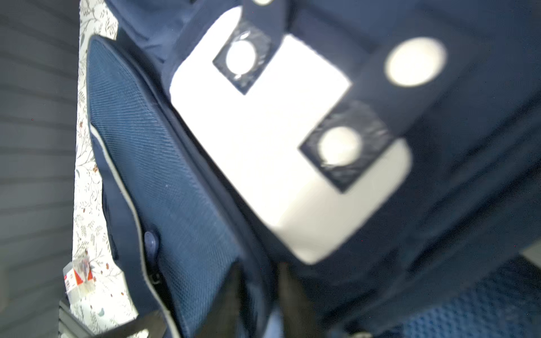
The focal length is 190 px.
The camera is separated from the surface at <75, 190> by 415mm.
The surface at <286, 28> sits 88mm from the camera.
Comparing the surface at <316, 193> and the surface at <99, 263>, the smaller distance from the camera belongs to the surface at <316, 193>.
